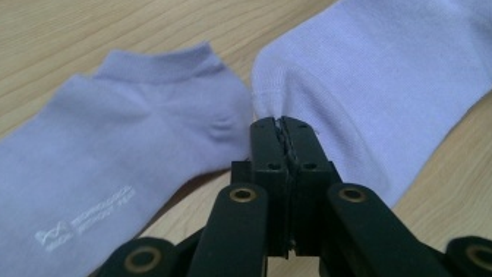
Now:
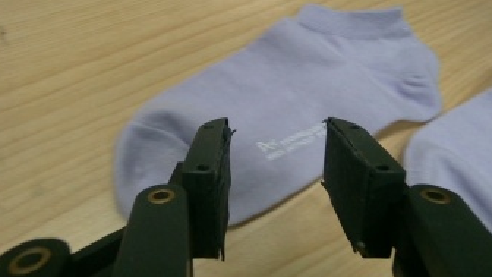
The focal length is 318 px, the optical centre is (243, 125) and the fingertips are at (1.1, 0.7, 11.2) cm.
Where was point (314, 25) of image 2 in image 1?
[118, 74]
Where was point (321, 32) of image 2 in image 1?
[127, 82]
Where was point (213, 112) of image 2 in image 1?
out of view
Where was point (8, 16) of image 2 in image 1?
out of view
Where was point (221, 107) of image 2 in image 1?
[6, 192]
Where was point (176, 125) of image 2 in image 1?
out of view
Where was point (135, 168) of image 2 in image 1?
out of view
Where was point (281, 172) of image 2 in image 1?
[63, 262]
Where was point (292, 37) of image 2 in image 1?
[83, 98]
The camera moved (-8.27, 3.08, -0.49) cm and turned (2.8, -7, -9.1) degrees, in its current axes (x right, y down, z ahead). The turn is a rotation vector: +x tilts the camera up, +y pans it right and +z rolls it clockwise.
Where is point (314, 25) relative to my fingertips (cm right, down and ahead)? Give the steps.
In image 1: (118, 74)
Lens distortion: small
Without the rotation = (118, 74) rotated by (-2.8, 7, 9.1) degrees = (169, 76)
Parallax in x = 169 - 314 = -145 px
Pixels from centre = 169 - 243 = -74 px
Depth = (focal length * move right - pixels from centre * move ahead) / parallax = (318 * (-8.27) - (-74) * (-0.49)) / (-145) = (-2629.86 - 36.26) / (-145) = -2666.12 / (-145) = 18.4 cm
Right of the camera = (x - centre x) * depth / focal length = (314 - 243) * 18.4 / 318 = 4.1 cm
Down from the camera = (y - centre y) * depth / focal length = (25 - 125) * 18.4 / 318 = -5.8 cm
Offset = (right, down, depth) - fingertips = (4.1, -5.8, 18.4) - (1.1, 0.7, 11.2) = (3.0, -6.5, 7.2) cm
Between the fingers? no
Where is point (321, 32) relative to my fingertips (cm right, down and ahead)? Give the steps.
In image 1: (127, 82)
Lens distortion: small
Without the rotation = (127, 82) rotated by (-2.8, 7, 9.1) degrees = (176, 85)
Parallax in x = 176 - 321 = -145 px
Pixels from centre = 176 - 243 = -67 px
Depth = (focal length * move right - pixels from centre * move ahead) / parallax = (318 * (-8.27) - (-67) * (-0.49)) / (-145) = (-2629.86 - 32.83) / (-145) = -2662.69 / (-145) = 18.4 cm
Right of the camera = (x - centre x) * depth / focal length = (321 - 243) * 18.4 / 318 = 4.5 cm
Down from the camera = (y - centre y) * depth / focal length = (32 - 125) * 18.4 / 318 = -5.4 cm
Offset = (right, down, depth) - fingertips = (4.5, -5.4, 18.4) - (1.1, 0.7, 11.2) = (3.4, -6.1, 7.2) cm
Between the fingers? no
